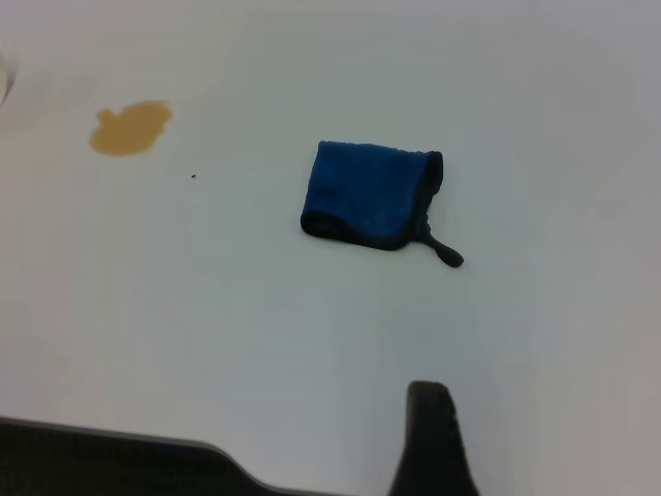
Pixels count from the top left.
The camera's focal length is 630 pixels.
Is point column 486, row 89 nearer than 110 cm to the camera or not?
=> Yes.
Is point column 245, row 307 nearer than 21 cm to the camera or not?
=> No.
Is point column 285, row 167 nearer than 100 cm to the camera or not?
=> Yes.
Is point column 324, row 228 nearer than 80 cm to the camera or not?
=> Yes.
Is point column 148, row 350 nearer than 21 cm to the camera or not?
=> No.
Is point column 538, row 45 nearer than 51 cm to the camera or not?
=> No.
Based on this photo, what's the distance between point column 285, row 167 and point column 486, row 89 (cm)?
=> About 22.7 cm, straight-line.
